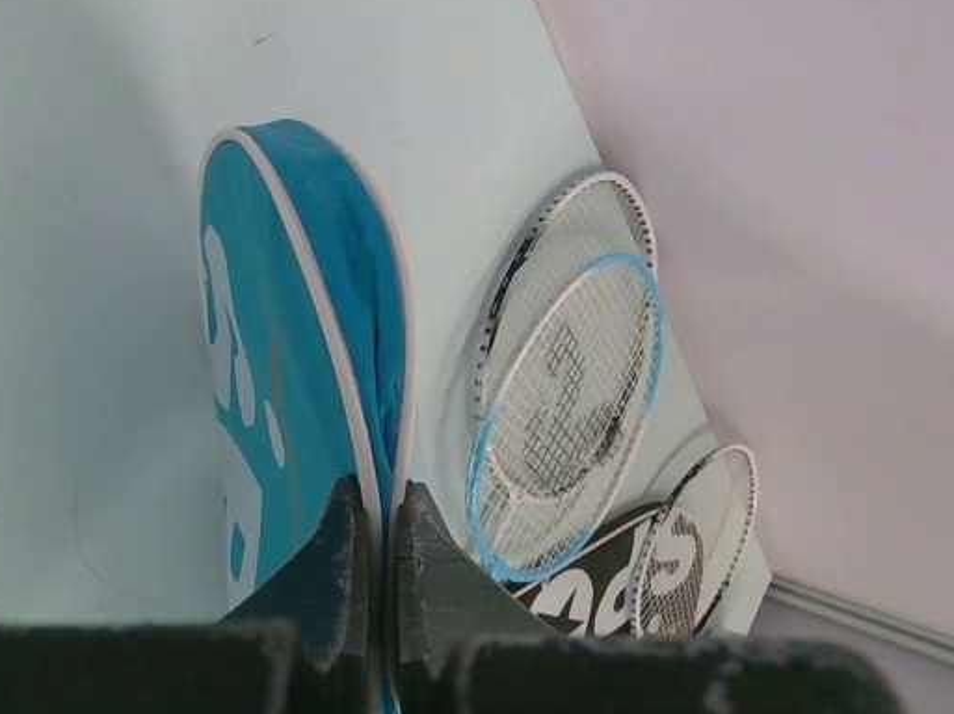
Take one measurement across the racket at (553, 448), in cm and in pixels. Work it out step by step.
Actual size ≈ 24.2 cm
Endpoints: (509, 578), (621, 253)
Size in the image = sqrt((621 - 509)^2 + (578 - 253)^2) = 344 px
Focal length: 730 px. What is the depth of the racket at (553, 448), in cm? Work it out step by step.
Depth = focal length * actual size / size in the image = 730 * 24.2 / 344 = 51.4 cm
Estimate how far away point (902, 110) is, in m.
0.376
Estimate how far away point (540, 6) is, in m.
0.437
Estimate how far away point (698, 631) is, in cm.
75.9
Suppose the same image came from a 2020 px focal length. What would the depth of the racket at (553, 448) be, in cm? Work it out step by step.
Depth = focal length * actual size / size in the image = 2020 * 24.2 / 344 = 142.1 cm
